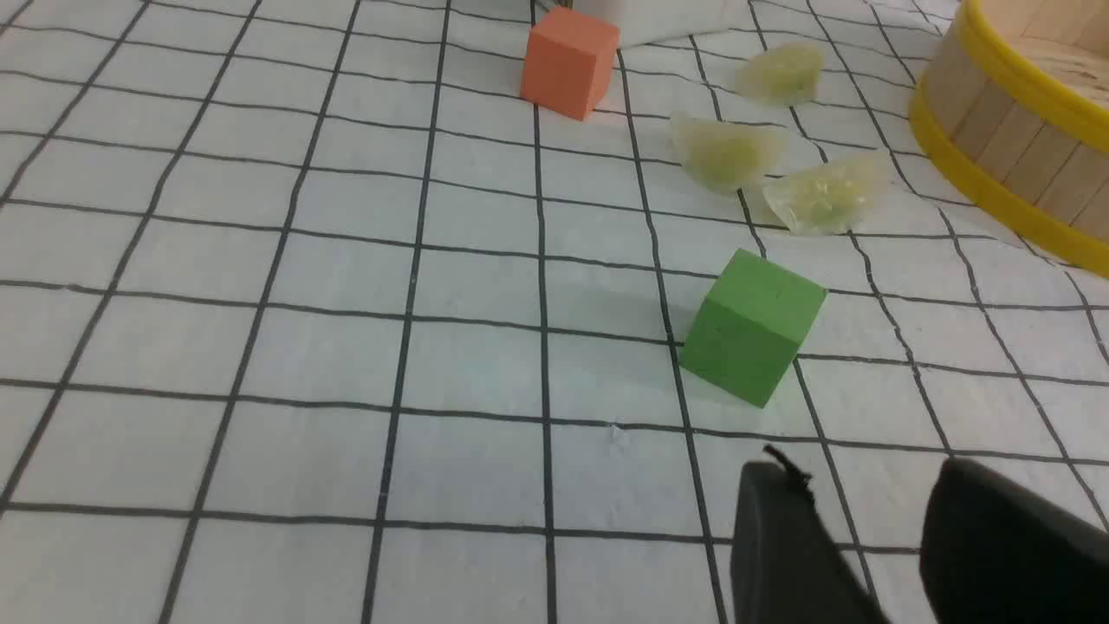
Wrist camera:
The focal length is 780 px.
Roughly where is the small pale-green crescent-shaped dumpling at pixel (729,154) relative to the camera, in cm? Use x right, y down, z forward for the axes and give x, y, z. (7.9, -7.8, 36.3)
